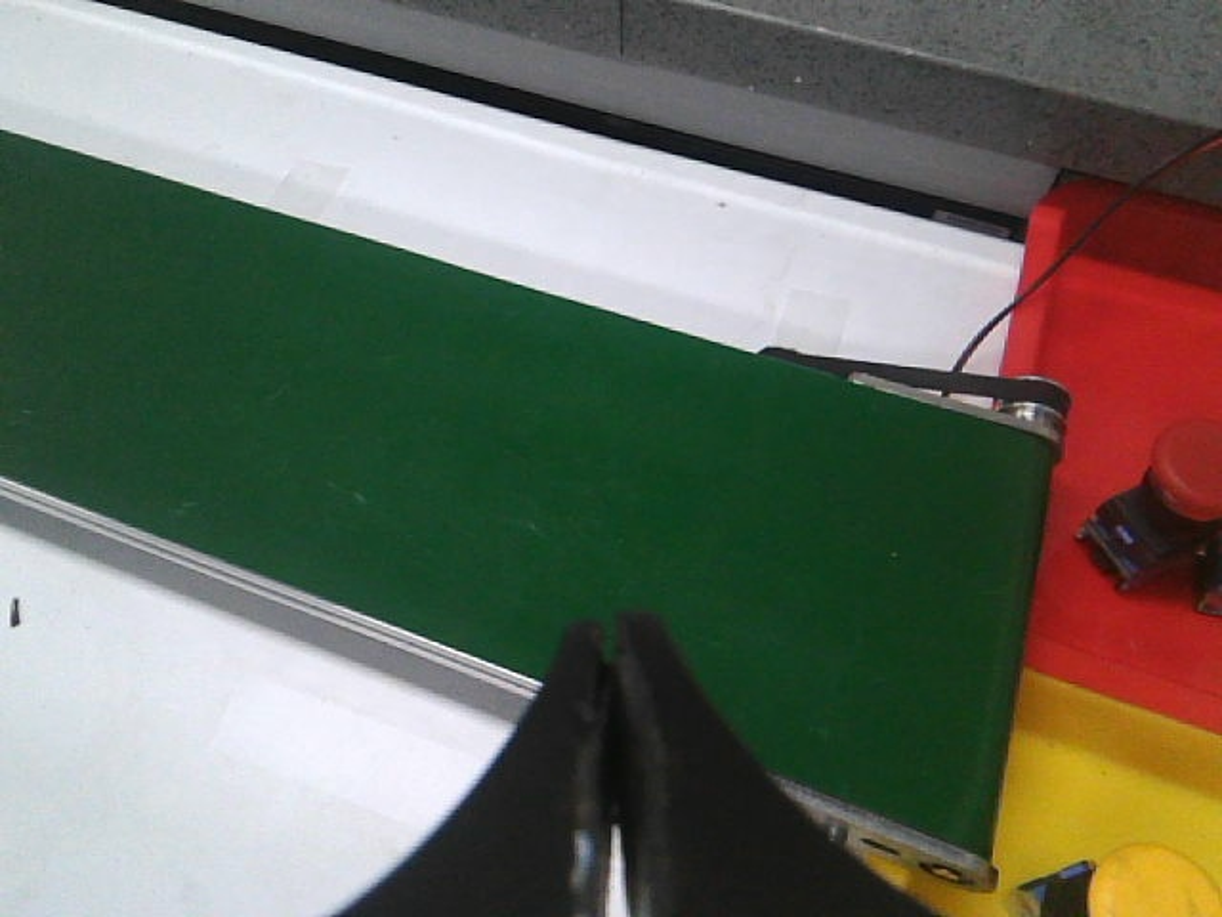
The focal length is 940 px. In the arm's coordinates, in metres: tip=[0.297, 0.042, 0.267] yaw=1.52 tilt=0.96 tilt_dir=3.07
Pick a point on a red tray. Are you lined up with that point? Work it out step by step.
Red tray: at (1127, 325)
Spot straight below the gripper: below the picture
Error right in the picture: about 0.247 m
Error up in the picture: about 0.257 m
Picture right, in the arm's axes = (cos(yaw), sin(yaw)) = (cos(1.52), sin(1.52)) = (0.051, 0.999)
Picture up, in the arm's axes = (-sin(yaw), cos(yaw)) = (-0.999, 0.051)
Move = error right * picture right + error up * picture up = 0.247 * (0.051, 0.999) + 0.257 * (-0.999, 0.051) = (-0.244, 0.260) m
Goal = tip + move = (0.297, 0.042) + (-0.244, 0.260) = (0.053, 0.302) m
Distance to move = sqrt((-0.244)^2 + 0.260^2) = 0.357 m
Lined up (within 0.02 m)? 0.357 >= 0.02, so no
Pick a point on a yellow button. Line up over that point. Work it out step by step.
Yellow button: at (1142, 879)
Spot straight below the gripper: below the picture
Error right in the picture: about 0.145 m
Error up in the picture: about 0.006 m
Picture right, in the arm's axes = (cos(yaw), sin(yaw)) = (cos(1.52), sin(1.52)) = (0.051, 0.999)
Picture up, in the arm's axes = (-sin(yaw), cos(yaw)) = (-0.999, 0.051)
Move = error right * picture right + error up * picture up = 0.145 * (0.051, 0.999) + 0.006 * (-0.999, 0.051) = (0.001, 0.145) m
Goal = tip + move = (0.297, 0.042) + (0.001, 0.145) = (0.298, 0.187) m
Distance to move = sqrt(0.001^2 + 0.145^2) = 0.145 m
Already lined up (within 0.02 m)? 0.145 >= 0.02, so no
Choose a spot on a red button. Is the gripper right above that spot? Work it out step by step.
Red button: at (1186, 463)
Spot straight below the gripper: below the picture
Error right in the picture: about 0.200 m
Error up in the picture: about 0.137 m
Picture right, in the arm's axes = (cos(yaw), sin(yaw)) = (cos(1.52), sin(1.52)) = (0.051, 0.999)
Picture up, in the arm's axes = (-sin(yaw), cos(yaw)) = (-0.999, 0.051)
Move = error right * picture right + error up * picture up = 0.200 * (0.051, 0.999) + 0.137 * (-0.999, 0.051) = (-0.127, 0.207) m
Goal = tip + move = (0.297, 0.042) + (-0.127, 0.207) = (0.170, 0.249) m
Distance to move = sqrt((-0.127)^2 + 0.207^2) = 0.243 m
Lined up (within 0.02 m)? 0.243 >= 0.02, so no
